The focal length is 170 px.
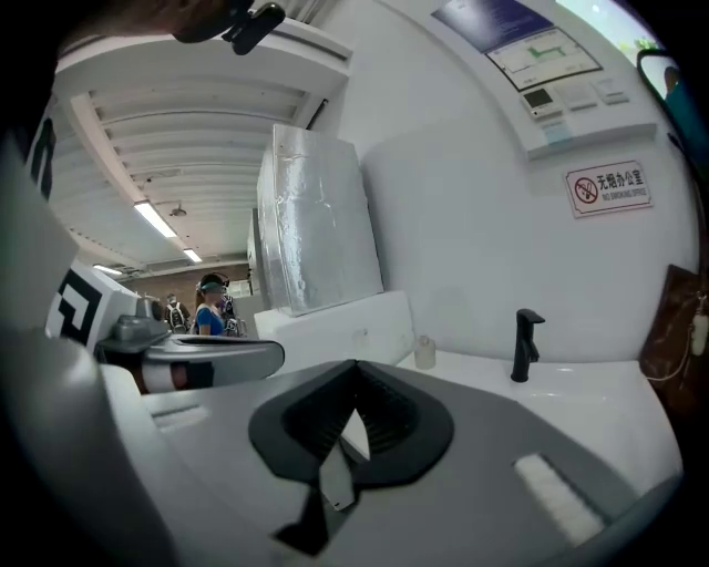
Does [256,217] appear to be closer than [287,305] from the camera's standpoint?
No

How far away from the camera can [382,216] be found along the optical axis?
0.664m

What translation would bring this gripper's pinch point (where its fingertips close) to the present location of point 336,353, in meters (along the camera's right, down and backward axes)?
(-0.046, 0.142, -0.309)

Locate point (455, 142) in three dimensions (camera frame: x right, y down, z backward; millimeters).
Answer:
(308, -426, -385)

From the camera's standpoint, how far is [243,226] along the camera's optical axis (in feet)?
9.563

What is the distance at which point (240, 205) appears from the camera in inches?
88.75

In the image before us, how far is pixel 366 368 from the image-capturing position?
9.6cm

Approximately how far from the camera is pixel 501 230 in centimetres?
35.2

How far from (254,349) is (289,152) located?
1.971 ft

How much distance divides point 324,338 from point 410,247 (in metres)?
0.425

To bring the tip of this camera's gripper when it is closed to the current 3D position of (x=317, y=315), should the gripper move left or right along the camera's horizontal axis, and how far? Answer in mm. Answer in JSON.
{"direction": "left", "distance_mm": 93}

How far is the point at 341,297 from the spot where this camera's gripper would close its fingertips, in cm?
40.7

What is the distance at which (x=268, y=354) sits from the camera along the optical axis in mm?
119

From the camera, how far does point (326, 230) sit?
504 millimetres

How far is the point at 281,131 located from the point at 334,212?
0.357m

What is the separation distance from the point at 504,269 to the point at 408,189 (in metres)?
0.413

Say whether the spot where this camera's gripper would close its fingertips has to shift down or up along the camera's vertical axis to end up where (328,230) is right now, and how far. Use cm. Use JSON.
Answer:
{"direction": "up", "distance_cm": 20.6}

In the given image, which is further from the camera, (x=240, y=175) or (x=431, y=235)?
(x=240, y=175)

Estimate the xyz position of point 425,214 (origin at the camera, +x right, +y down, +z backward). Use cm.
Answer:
(23.4, -22.0, -51.8)

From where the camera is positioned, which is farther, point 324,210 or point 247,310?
point 247,310

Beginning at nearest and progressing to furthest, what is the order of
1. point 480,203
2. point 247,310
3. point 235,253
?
point 480,203 < point 247,310 < point 235,253

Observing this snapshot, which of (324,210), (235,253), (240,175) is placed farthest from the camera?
(235,253)

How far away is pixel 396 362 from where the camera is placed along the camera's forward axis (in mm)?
539

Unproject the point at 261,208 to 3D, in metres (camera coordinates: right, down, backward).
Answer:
(-0.400, -0.301, -0.624)

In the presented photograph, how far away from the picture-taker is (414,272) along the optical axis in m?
0.585

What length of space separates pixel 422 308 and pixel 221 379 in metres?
0.593

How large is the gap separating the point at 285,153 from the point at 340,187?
22.3 centimetres
